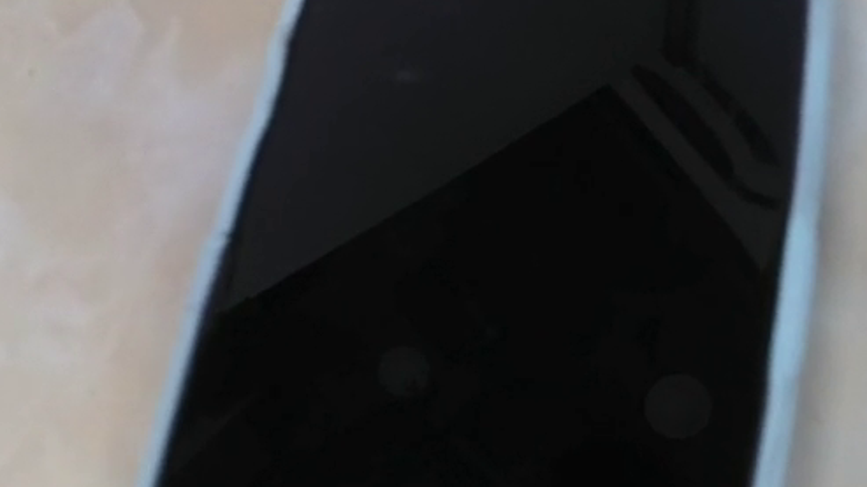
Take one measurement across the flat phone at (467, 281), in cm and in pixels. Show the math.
Physical span ≈ 7.7 cm
Opposite edges: (210, 243), (807, 333)
Span in pixels = sqrt((807 - 210)^2 + (333 - 243)^2) = 604 px
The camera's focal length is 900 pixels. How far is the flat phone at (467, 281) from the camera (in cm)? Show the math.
Distance from the camera = focal length * physical span / span in pixels = 900 * 7.7 / 604 = 11.5 cm
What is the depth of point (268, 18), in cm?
14.1
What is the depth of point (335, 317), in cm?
11.1
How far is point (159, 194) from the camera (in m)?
0.136
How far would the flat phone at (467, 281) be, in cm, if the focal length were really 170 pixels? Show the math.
Distance from the camera = focal length * physical span / span in pixels = 170 * 7.7 / 604 = 2.2 cm
